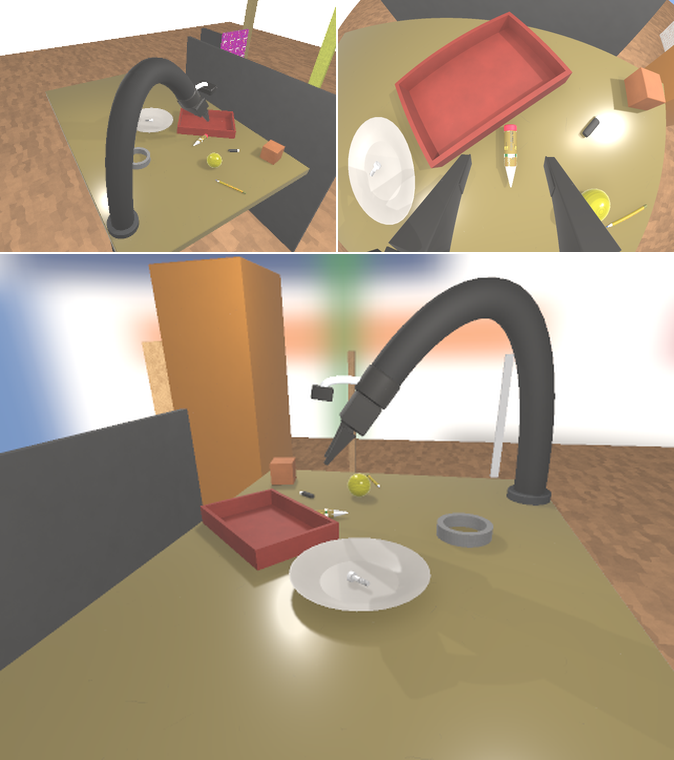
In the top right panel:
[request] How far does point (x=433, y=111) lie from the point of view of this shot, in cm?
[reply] approximately 24.6 cm
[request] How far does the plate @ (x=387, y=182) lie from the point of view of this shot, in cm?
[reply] approximately 22.6 cm
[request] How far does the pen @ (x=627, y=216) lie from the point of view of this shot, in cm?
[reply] approximately 19.4 cm
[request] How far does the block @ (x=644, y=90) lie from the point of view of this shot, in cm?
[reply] approximately 18.7 cm
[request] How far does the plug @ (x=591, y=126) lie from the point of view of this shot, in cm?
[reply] approximately 22.3 cm
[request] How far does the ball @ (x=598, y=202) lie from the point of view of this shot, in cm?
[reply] approximately 16.5 cm
